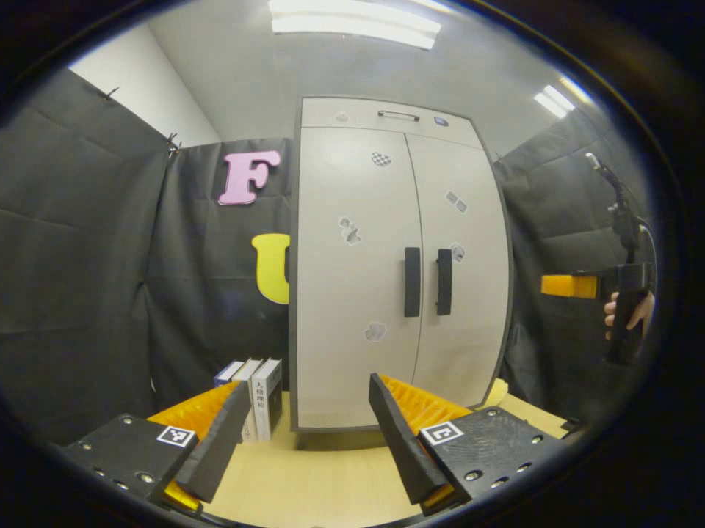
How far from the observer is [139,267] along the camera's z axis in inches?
27.27

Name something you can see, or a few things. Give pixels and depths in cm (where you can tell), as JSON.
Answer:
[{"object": "tabletop", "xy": [308, 484]}, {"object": "shoe cabinet", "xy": [396, 264], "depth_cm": 49.6}, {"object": "narrow drawer", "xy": [389, 116], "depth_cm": 53.1}]

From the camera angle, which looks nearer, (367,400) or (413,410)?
(413,410)

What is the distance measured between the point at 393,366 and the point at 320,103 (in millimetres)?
793

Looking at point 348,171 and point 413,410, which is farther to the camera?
point 348,171

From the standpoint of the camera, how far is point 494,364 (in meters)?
0.51

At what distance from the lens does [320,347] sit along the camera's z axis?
1.531ft

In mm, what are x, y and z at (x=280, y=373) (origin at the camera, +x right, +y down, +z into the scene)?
(-214, 401, 649)

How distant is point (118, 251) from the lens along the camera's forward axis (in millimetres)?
563

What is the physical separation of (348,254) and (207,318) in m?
0.75

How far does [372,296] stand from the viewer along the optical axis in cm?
48.5

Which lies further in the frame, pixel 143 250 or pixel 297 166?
pixel 143 250

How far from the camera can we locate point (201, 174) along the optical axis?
90.0 centimetres

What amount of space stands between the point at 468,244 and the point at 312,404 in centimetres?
56.7

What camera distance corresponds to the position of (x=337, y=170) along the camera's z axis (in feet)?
1.63

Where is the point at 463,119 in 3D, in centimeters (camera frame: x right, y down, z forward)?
(40.2, -53.3, 57.0)

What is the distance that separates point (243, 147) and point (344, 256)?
1.01 metres

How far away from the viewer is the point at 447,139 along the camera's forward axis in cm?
54.6
